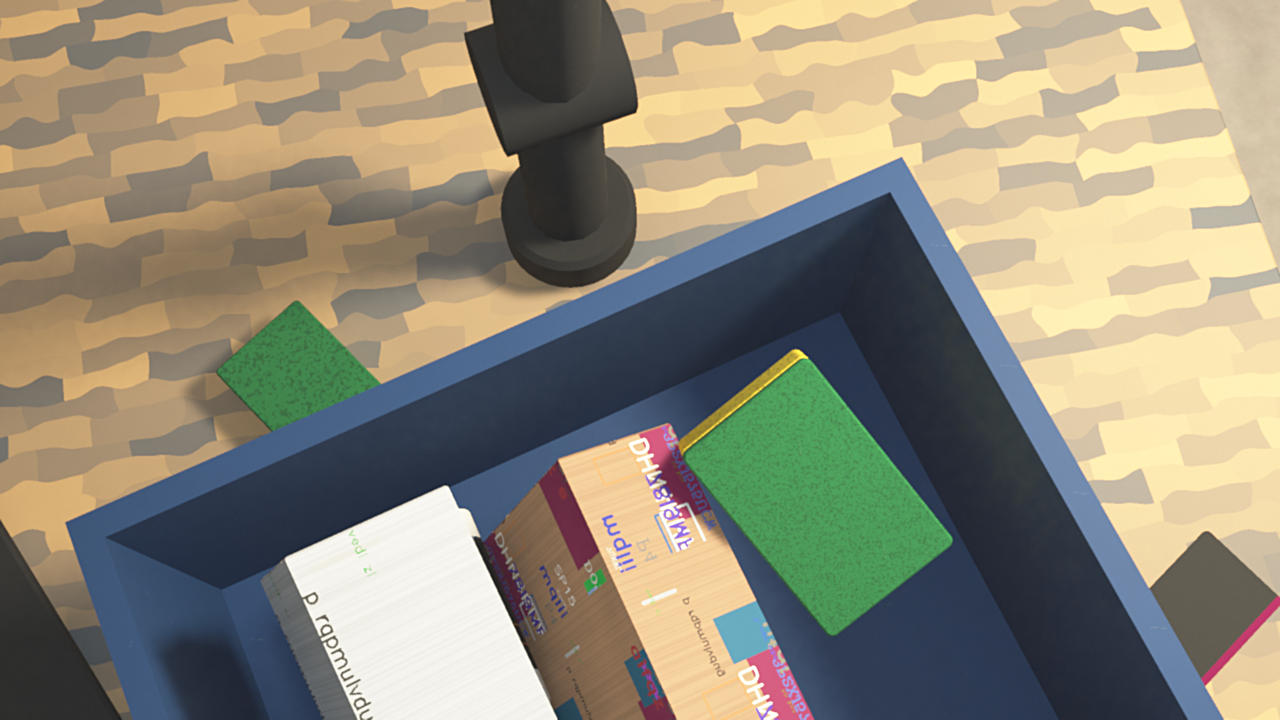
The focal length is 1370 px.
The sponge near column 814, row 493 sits 0.59 meters from the camera.
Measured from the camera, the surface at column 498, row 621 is 0.56 meters away.
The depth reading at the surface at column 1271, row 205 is 1.71 meters.
